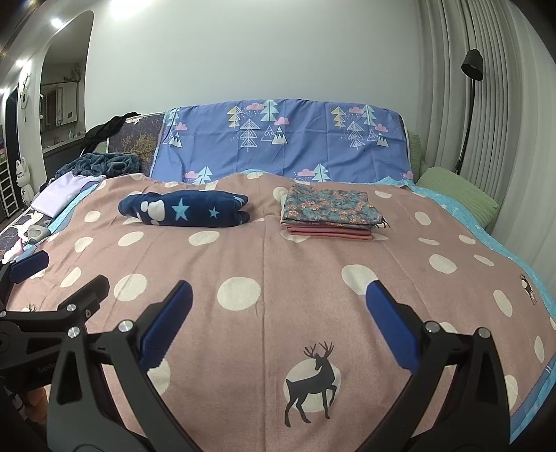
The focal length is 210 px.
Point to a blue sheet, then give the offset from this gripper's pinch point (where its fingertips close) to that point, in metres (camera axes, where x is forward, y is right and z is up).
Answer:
(281, 139), offset (0.955, 0.017, 0.474)

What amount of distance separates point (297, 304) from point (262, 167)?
883 millimetres

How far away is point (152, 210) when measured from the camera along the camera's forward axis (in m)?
0.522

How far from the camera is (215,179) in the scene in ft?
3.429

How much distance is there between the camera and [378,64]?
106.7 cm

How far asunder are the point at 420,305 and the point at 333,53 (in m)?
1.464

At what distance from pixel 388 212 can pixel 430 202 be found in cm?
24.9

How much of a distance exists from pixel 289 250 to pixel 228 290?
0.480 feet

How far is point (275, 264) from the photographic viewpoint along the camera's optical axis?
0.382 m

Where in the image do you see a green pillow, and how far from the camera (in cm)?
(455, 193), 78.3 cm

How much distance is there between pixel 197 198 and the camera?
0.530 meters

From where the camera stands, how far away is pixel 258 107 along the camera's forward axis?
3.528 feet

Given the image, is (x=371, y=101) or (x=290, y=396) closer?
(x=290, y=396)

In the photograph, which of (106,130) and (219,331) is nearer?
(219,331)

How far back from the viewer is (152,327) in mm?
68

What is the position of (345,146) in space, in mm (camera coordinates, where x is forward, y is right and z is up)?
(1090, 373, 410)

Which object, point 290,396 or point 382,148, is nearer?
point 290,396

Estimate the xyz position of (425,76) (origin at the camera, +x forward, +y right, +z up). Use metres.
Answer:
(1.013, 1.087, 1.068)

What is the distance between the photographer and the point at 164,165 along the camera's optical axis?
1.016 m
